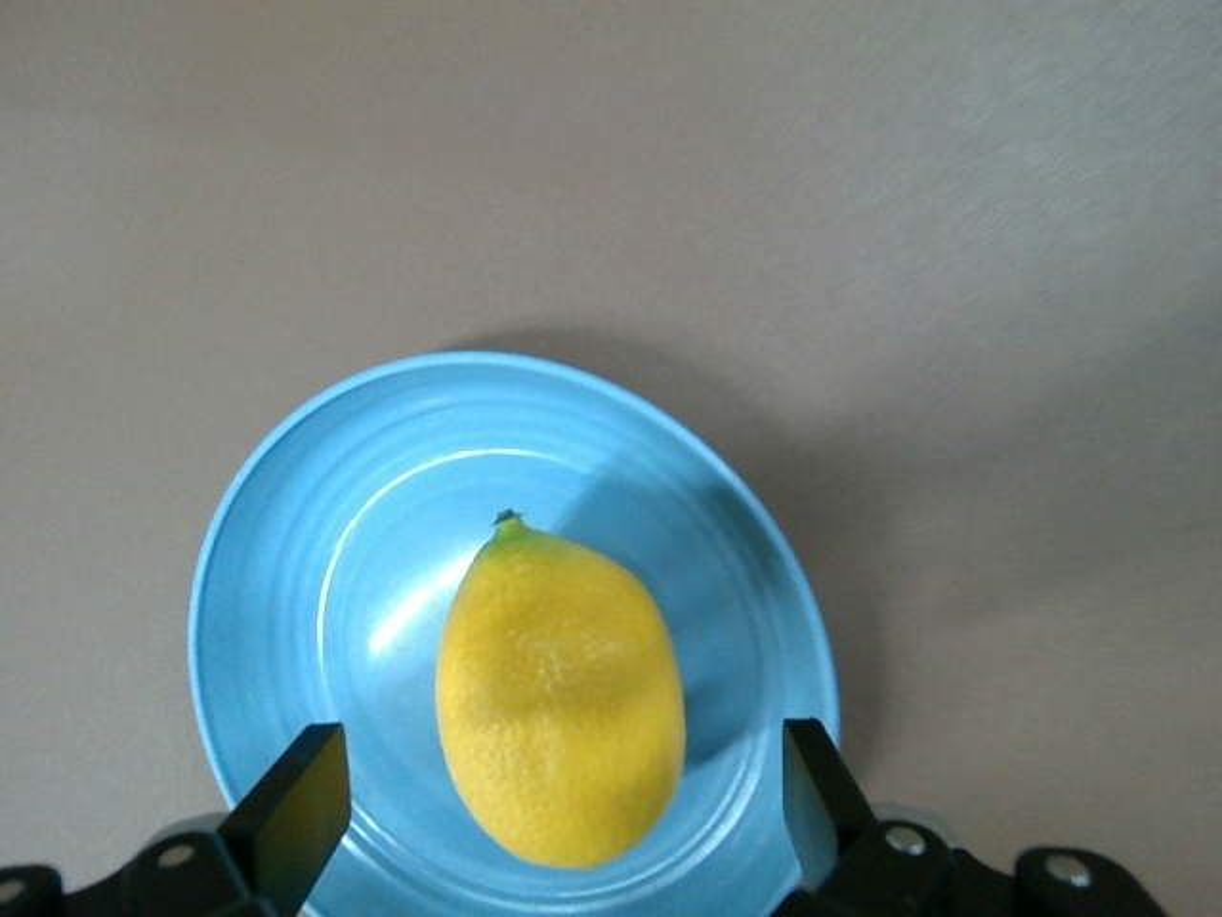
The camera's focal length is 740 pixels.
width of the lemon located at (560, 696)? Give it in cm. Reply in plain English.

The lemon located at (560, 696) is roughly 6.4 centimetres across.

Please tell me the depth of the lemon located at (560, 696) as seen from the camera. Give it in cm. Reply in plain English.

The camera is separated from the lemon located at (560, 696) by 16.4 centimetres.

